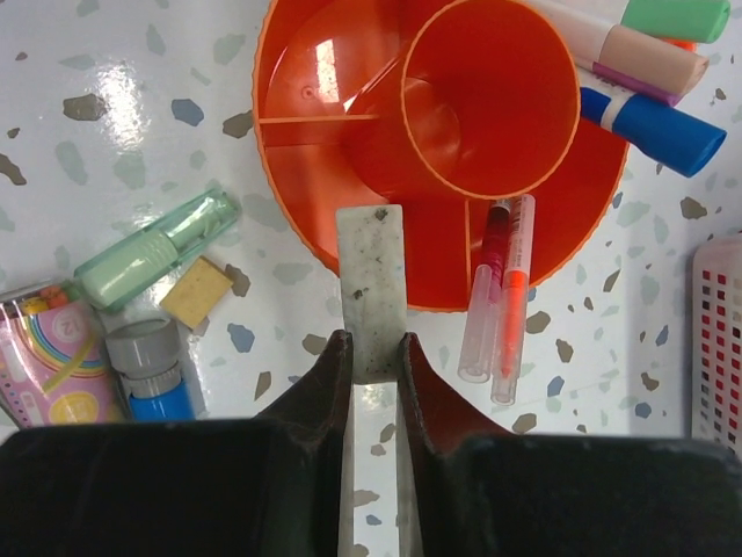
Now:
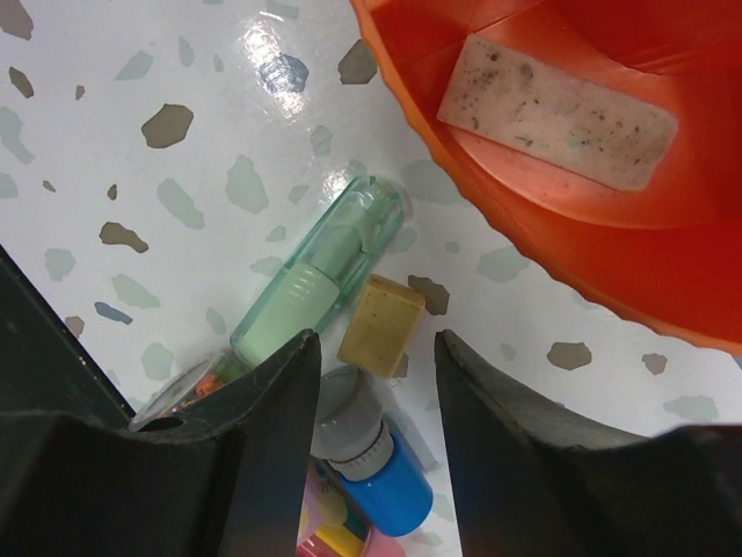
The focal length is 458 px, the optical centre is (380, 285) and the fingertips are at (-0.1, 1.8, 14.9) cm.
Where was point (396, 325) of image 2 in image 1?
[210, 291]
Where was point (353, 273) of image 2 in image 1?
[191, 248]
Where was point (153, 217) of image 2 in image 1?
[43, 163]
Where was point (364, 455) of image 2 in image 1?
[153, 378]
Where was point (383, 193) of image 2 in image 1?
[229, 204]
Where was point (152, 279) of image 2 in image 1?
[17, 208]
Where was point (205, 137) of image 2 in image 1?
[113, 126]
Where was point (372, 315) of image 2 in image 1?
[196, 279]
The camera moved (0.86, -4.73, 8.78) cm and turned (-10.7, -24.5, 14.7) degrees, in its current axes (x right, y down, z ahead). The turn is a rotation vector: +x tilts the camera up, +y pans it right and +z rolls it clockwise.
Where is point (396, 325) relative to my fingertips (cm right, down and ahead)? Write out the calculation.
Match in image 1: (210, 291)
Lens distortion: small
With the camera's turn undone = (210, 291) rotated by (10.7, 24.5, -14.7) degrees = (407, 223)
Disparity in y = 223 - 325 = -102 px
Pixels from centre = 223 - 285 = -62 px
Depth = (focal length × move down - pixels from centre × move ahead) / disparity = (458 × (-4.73) - (-62) × 8.78) / (-102) = (-2166.34 - (-544.36)) / (-102) = -1621.98 / (-102) = 15.9 cm
Right of the camera = (x - centre x) × depth / focal length = (396 - 380) × 15.9 / 458 = 0.6 cm
Down from the camera = (y - centre y) × depth / focal length = (325 - 285) × 15.9 / 458 = 1.4 cm
Offset = (right, down, depth) - fingertips = (0.6, 1.4, 15.9) - (-0.1, 1.8, 14.9) = (0.7, -0.4, 1.0) cm
Would the fingertips close on that exact spot? maybe
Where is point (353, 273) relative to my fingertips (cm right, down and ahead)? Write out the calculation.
Match in image 1: (191, 248)
Lens distortion: small
With the camera's turn undone = (191, 248) rotated by (10.7, 24.5, -14.7) degrees = (379, 189)
Disparity in y = 189 - 273 = -84 px
Pixels from centre = 189 - 285 = -96 px
Depth = (focal length × move down - pixels from centre × move ahead) / disparity = (458 × (-4.73) - (-96) × 8.78) / (-84) = (-2166.34 - (-842.88)) / (-84) = -1323.46 / (-84) = 15.8 cm
Right of the camera = (x - centre x) × depth / focal length = (353 - 380) × 15.8 / 458 = -0.9 cm
Down from the camera = (y - centre y) × depth / focal length = (273 - 285) × 15.8 / 458 = -0.4 cm
Offset = (right, down, depth) - fingertips = (-0.9, -0.4, 15.8) - (-0.1, 1.8, 14.9) = (-0.8, -2.2, 0.9) cm
Would the fingertips close on that exact spot? no
